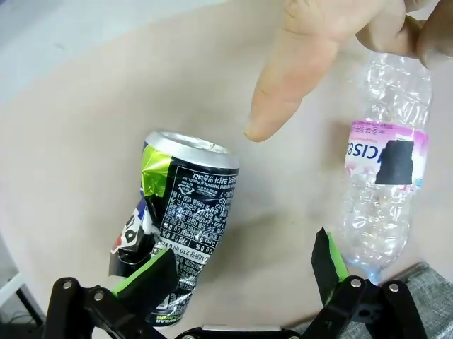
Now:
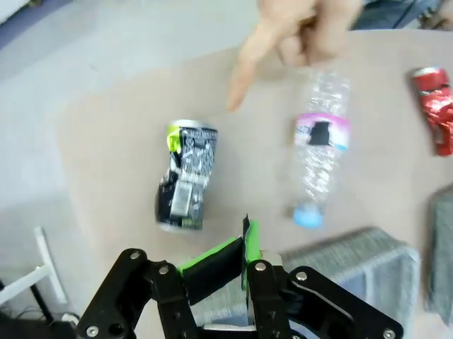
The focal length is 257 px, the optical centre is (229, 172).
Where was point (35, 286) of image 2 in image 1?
[20, 291]
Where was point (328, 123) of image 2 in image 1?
[410, 148]
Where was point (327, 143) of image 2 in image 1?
[407, 182]
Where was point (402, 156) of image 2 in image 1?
out of view
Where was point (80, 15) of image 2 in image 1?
out of view
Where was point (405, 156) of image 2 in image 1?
out of view
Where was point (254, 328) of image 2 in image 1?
on the gripper
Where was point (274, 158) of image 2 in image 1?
[308, 190]
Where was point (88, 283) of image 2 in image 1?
hidden
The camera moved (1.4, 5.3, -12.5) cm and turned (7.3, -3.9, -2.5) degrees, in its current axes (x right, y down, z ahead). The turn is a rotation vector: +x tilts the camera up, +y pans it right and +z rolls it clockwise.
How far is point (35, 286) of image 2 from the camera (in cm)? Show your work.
Same point in image 1: (20, 291)
Lens distortion: too large to triangulate
Estimated depth ≈ 111.6 cm
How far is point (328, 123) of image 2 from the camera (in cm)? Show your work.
Same point in image 1: (410, 148)
Lens distortion: too large to triangulate
Estimated depth ≈ 23.5 cm
